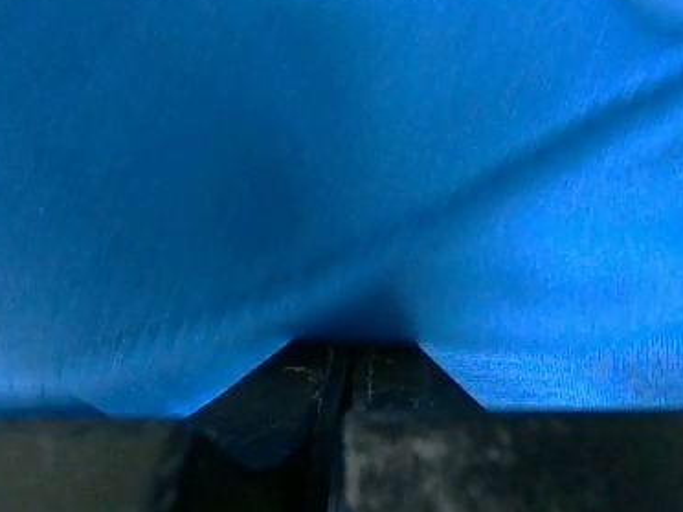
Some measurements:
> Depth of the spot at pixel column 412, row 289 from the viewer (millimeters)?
112 millimeters
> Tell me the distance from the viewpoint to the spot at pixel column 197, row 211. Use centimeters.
11.7 centimeters
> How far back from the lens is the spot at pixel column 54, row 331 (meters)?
0.130 meters
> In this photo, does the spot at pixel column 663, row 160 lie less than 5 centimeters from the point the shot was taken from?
No
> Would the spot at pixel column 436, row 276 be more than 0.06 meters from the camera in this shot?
Yes
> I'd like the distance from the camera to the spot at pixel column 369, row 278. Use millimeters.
113 millimeters
